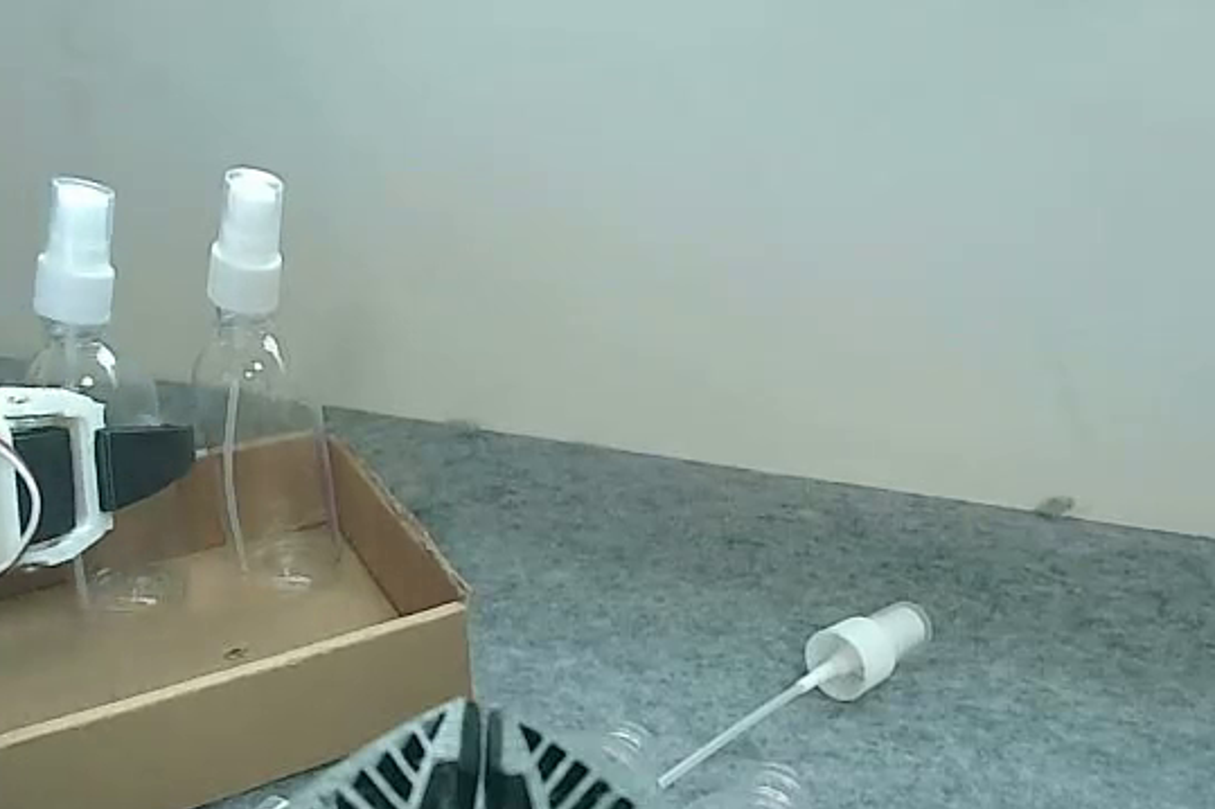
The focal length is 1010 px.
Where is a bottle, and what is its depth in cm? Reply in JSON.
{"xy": [282, 526], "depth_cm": 39.9}
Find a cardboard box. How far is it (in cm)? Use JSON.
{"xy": [37, 729], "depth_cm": 24.7}
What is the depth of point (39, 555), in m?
0.276
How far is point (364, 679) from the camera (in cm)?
28.3
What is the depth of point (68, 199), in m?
0.299
